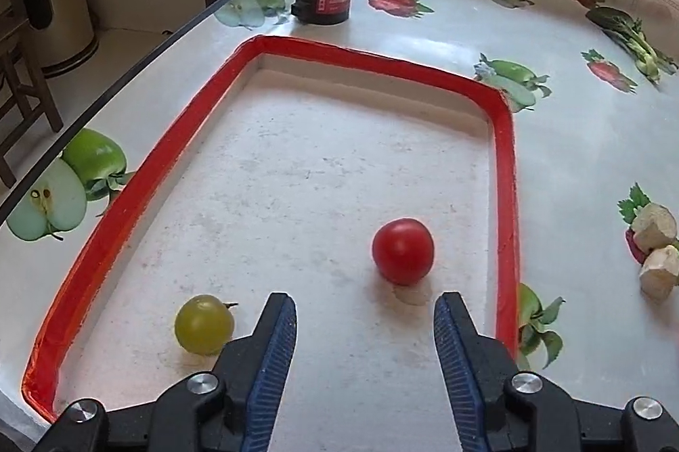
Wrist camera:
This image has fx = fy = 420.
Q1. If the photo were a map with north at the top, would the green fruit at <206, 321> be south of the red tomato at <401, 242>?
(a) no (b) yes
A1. (b)

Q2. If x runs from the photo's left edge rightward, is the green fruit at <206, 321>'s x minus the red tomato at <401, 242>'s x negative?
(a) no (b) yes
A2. (b)

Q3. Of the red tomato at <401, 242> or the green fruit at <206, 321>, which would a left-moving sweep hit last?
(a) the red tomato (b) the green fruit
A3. (b)

